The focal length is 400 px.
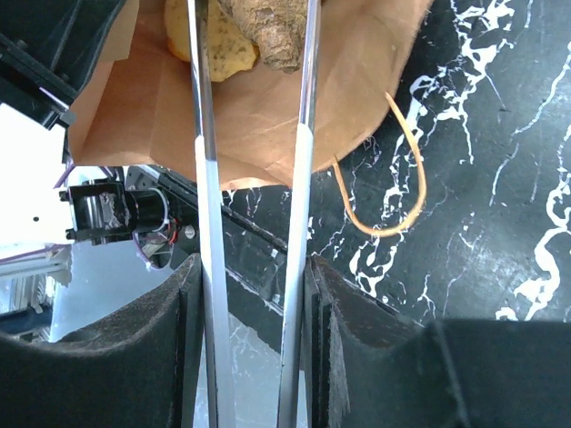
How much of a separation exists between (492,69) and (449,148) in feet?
0.231

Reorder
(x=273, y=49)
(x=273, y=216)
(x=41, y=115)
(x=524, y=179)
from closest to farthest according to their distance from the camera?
(x=273, y=49)
(x=41, y=115)
(x=524, y=179)
(x=273, y=216)

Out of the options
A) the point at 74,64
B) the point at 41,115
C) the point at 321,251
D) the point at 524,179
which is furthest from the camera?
the point at 321,251

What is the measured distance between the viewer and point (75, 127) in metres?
0.289

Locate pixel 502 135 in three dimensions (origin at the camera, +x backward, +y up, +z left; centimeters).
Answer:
(-32.5, 6.4, -17.8)

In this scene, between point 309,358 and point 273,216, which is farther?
point 273,216

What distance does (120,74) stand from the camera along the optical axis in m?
0.344

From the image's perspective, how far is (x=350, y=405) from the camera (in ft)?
0.206

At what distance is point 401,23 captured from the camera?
0.932 ft

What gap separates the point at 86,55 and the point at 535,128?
32.6 centimetres

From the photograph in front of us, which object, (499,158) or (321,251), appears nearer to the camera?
(499,158)

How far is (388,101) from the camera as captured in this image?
0.299 m

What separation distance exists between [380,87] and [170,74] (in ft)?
0.674

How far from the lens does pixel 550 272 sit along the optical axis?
312 mm

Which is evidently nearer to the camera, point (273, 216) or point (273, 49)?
point (273, 49)

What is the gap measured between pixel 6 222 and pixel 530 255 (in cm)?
52.2

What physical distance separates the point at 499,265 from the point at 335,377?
0.308 m

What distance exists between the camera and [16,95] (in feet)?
0.643

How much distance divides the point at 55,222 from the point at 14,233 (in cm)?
4.3

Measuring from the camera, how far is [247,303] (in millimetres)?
509

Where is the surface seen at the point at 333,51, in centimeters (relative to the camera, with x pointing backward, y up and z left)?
(-34.5, 14.2, -4.1)

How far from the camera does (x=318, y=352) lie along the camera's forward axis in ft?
0.312

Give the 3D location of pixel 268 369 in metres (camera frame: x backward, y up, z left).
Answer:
(-0.498, -0.198, 0.022)
